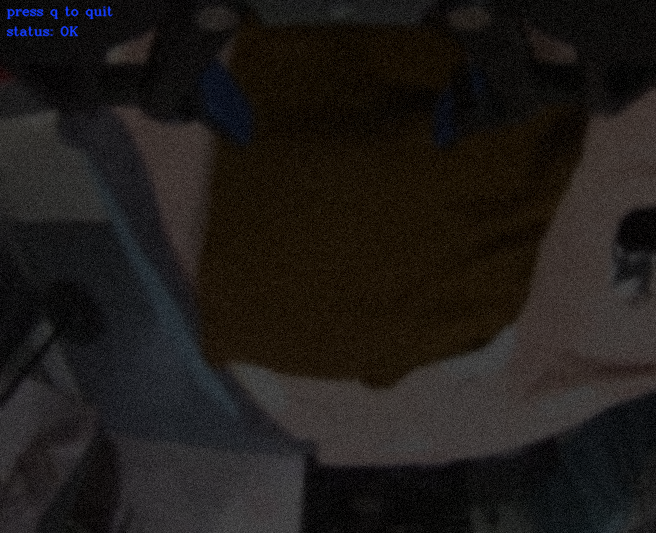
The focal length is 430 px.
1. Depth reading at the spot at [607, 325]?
Roughly 36.6 centimetres
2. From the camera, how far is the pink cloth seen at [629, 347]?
Roughly 38.9 centimetres
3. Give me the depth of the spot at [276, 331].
Roughly 25.9 centimetres
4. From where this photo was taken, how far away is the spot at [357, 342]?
Roughly 25.6 centimetres
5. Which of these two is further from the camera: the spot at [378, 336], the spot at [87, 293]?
The spot at [87, 293]
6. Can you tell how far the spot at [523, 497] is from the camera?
Roughly 111.8 centimetres
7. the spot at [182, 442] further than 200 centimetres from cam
No
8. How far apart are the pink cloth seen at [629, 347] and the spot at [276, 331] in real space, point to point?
Roughly 39.2 centimetres
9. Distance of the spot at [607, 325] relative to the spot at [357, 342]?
Roughly 28.5 centimetres
